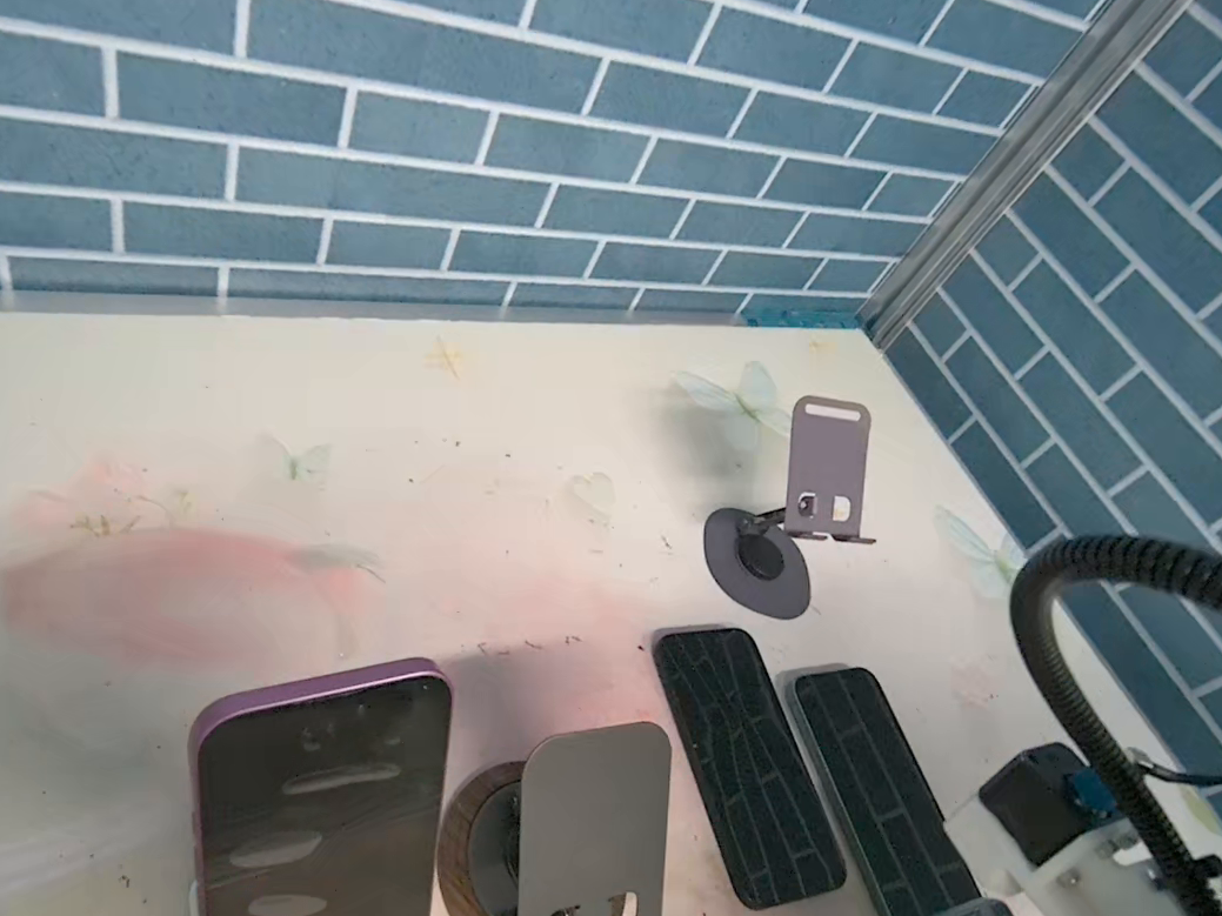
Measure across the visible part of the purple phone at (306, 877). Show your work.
Real size ≈ 7.1 cm
Edge pixels: (201, 884), (432, 870)
Apparent size = √((432 - 201)² + (884 - 870)²) = 231 px
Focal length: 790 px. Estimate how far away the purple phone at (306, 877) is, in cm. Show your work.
Distance from the camera = focal length · real size / apparent size = 790 · 7.1 / 231 = 24.3 cm
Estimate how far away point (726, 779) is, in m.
0.430
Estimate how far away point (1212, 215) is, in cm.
56.1
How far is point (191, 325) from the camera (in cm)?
47.6
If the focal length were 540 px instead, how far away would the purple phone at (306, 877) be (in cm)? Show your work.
Distance from the camera = focal length · real size / apparent size = 540 · 7.1 / 231 = 16.6 cm
